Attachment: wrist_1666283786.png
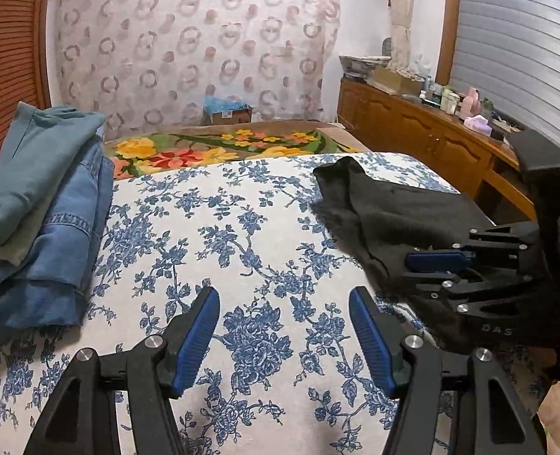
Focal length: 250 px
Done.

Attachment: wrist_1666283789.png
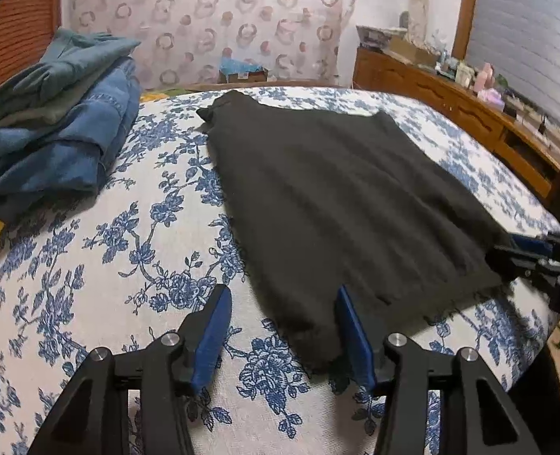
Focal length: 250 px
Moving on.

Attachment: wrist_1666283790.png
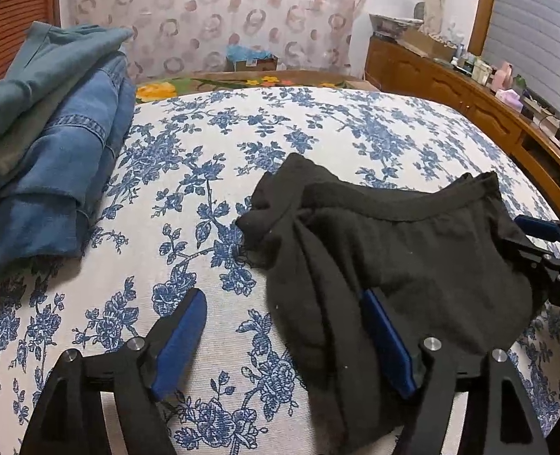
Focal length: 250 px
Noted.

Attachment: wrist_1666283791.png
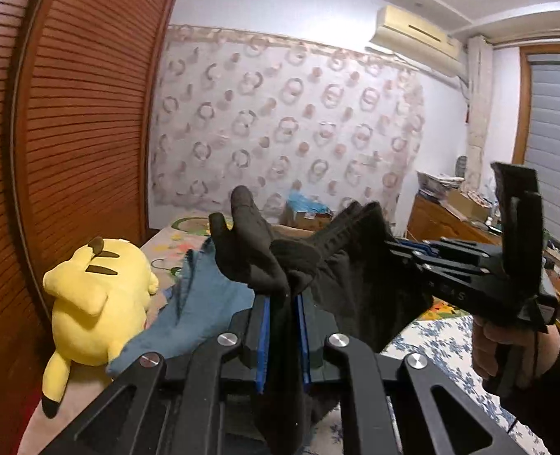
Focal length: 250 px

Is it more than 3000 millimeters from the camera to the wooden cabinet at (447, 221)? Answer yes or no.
no
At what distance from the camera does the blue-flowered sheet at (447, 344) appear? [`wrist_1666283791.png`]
The z-distance from the camera to the blue-flowered sheet at (447, 344) is 356 millimeters.
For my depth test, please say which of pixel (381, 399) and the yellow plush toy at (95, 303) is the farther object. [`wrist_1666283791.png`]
Ranking pixel (381, 399) and the yellow plush toy at (95, 303) by depth, the farther comes out as the yellow plush toy at (95, 303).
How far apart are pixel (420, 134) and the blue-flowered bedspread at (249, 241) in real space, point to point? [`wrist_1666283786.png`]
Measured in 3D, the distance from pixel (420, 134) to the blue-flowered bedspread at (249, 241) is 1555 millimeters.
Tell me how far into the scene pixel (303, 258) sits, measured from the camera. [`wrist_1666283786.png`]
From where the picture was taken, pixel (303, 258) is about 241 millimeters away.
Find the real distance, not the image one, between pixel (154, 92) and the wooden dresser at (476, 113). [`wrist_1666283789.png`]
The estimated distance from the wooden dresser at (476, 113) to pixel (154, 92) is 1753 millimeters.
